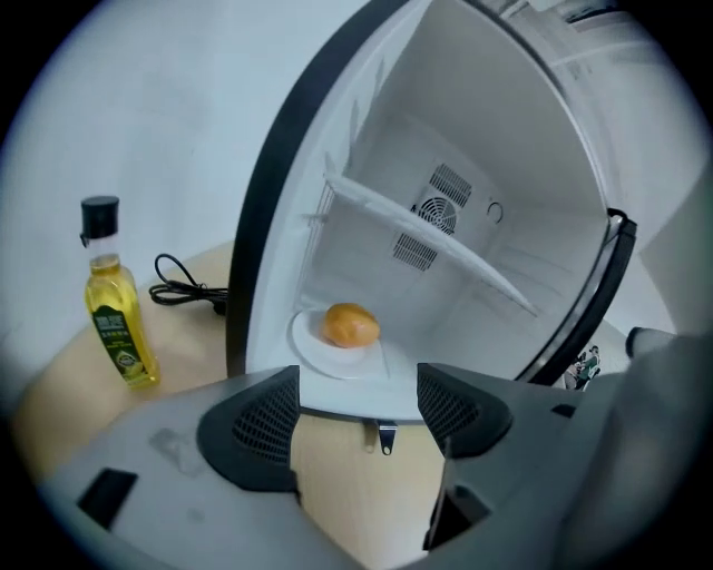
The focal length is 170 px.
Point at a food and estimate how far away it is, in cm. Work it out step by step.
Pixel: (350, 325)
Opposite edges: (322, 325), (378, 325)
Size in pixels = 378 - 322 = 56 px
Physical size ≈ 8.5 cm
Distance from the camera = focal length · physical size / size in pixels = 170 · 8.5 / 56 = 25.8 cm
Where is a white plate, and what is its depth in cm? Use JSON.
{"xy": [362, 363], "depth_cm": 24.9}
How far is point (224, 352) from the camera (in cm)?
19.9
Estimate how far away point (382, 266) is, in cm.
30.7
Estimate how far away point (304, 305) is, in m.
0.296
